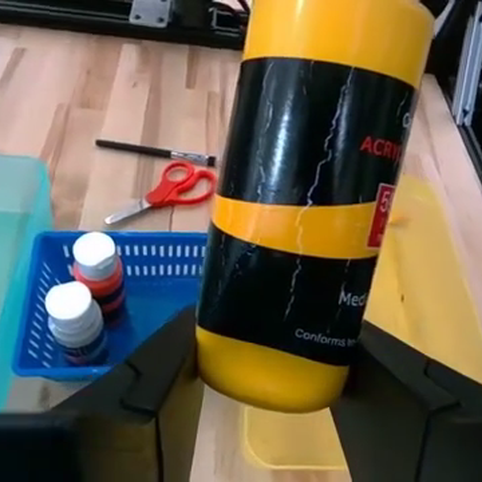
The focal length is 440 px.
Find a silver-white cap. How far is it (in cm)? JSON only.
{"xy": [94, 248], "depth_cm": 28.5}
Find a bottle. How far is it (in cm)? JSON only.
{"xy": [335, 51], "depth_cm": 6.8}
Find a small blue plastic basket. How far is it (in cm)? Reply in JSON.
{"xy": [162, 255], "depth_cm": 36.7}
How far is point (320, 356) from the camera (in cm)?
7.8
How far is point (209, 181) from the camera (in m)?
0.467
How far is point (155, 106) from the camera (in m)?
0.523
